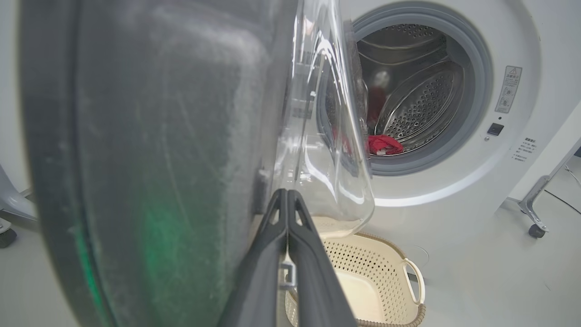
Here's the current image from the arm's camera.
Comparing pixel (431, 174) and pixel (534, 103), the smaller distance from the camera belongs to pixel (534, 103).
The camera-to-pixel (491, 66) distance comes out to 35.1 cm.
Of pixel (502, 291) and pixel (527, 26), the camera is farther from pixel (502, 291).
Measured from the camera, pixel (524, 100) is 35.5 cm away.
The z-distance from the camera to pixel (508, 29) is 32.0 cm.
